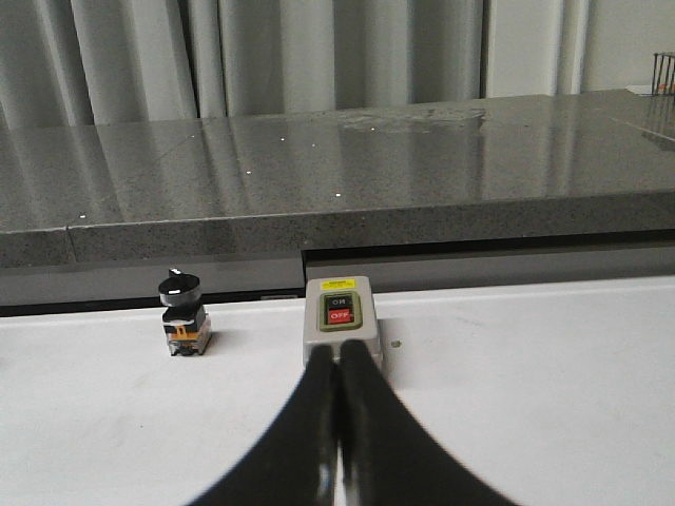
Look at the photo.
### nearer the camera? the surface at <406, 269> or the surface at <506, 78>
surface at <406, 269>

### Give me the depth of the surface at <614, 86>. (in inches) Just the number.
40.5

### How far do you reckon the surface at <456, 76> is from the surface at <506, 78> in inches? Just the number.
3.8

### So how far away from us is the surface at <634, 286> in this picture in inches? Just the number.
20.2

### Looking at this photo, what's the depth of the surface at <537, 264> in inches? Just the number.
20.7

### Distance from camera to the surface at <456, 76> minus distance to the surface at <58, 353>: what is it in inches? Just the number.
22.3

